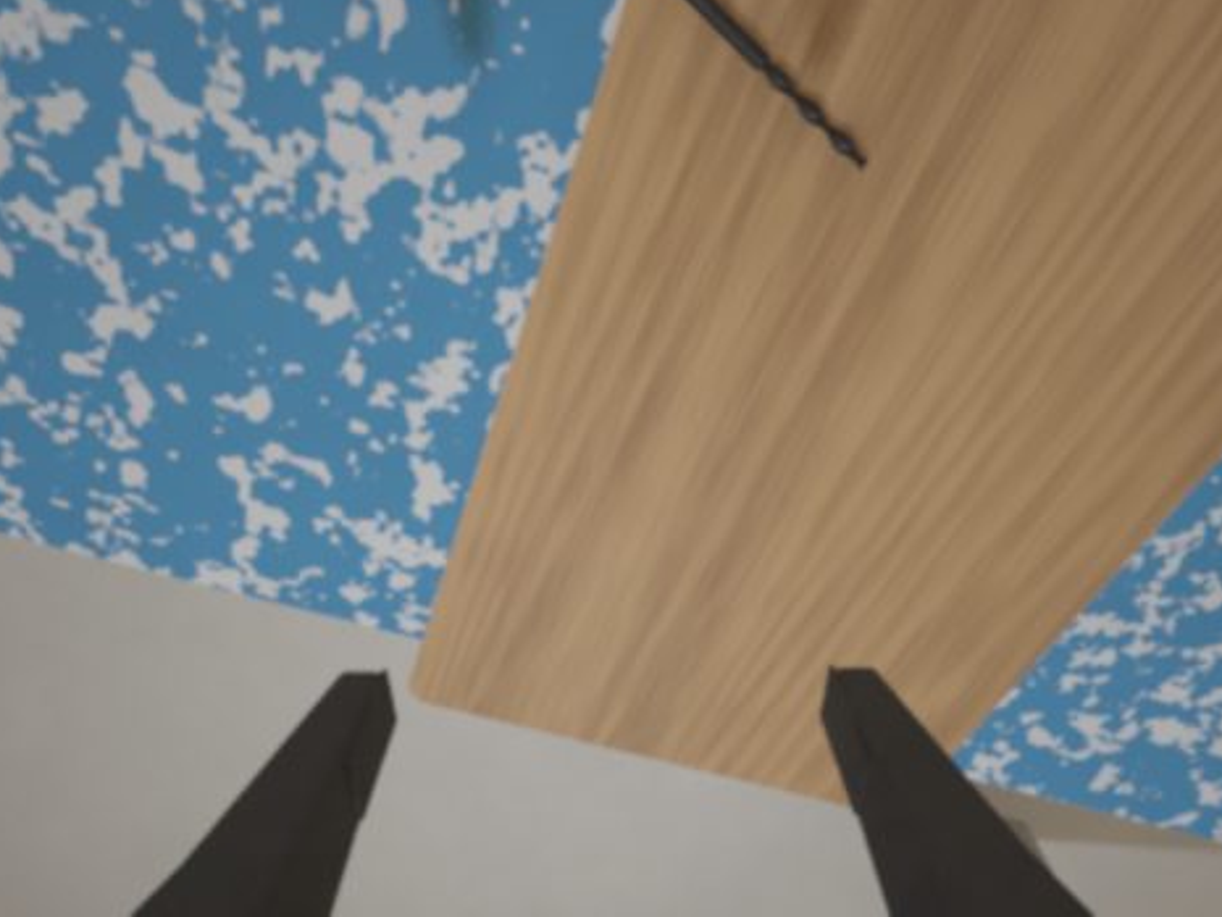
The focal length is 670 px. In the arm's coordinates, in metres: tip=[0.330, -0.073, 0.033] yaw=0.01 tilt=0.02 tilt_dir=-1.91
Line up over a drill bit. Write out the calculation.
Drill bit: at (760, 59)
Where the gripper would land: (610, 407)
Offset right in the image: about 0.039 m
Offset up in the image: about 0.099 m
Image right, in the arm's axes = (cos(yaw), sin(yaw)) = (cos(0.01), sin(0.01)) = (1.000, 0.010)
Image up, in the arm's axes = (-sin(yaw), cos(yaw)) = (-0.010, 1.000)
Move = offset right * image right + offset up * image up = 0.039 * (1.000, 0.010) + 0.099 * (-0.010, 1.000) = (0.038, 0.099) m
New position = tip + move = (0.330, -0.073) + (0.038, 0.099) = (0.368, 0.026) m
Length of the move = sqrt(0.038^2 + 0.099^2) = 0.106 m
Lined up already (within 0.02 m)? 0.106 >= 0.02, so no
